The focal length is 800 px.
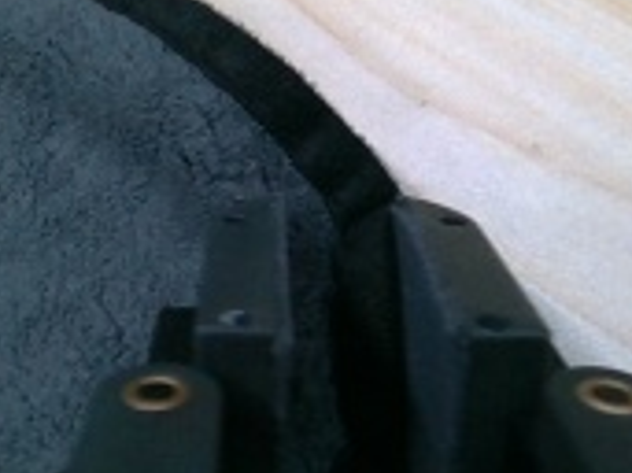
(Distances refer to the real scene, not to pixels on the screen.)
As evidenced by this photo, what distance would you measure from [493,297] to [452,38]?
0.074 m

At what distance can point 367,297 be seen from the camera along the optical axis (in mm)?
96

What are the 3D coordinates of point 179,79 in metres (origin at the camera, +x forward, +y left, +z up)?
(0.128, 0.022, 0.025)

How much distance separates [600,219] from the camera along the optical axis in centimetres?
12.0

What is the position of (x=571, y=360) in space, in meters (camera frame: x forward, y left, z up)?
(0.109, -0.033, -0.016)

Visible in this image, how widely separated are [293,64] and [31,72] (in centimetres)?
4.7

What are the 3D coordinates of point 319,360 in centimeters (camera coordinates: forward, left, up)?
(9.5, 0.0, -1.4)

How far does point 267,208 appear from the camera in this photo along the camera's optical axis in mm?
97

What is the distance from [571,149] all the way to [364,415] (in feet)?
0.193

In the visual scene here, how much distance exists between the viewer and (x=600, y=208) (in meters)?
0.120

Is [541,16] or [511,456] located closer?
[511,456]

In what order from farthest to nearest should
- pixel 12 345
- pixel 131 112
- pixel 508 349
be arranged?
1. pixel 131 112
2. pixel 12 345
3. pixel 508 349

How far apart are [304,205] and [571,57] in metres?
0.058

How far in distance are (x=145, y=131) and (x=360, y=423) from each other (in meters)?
0.057

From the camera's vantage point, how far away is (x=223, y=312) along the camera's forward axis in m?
0.075

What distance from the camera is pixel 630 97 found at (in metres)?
0.129

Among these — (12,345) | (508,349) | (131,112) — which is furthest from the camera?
(131,112)

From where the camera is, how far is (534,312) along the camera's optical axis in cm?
7.6

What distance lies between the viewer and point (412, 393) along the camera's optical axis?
0.284 feet

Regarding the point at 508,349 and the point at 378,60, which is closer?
the point at 508,349

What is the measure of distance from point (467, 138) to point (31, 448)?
0.260 ft

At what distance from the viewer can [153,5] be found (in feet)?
0.463
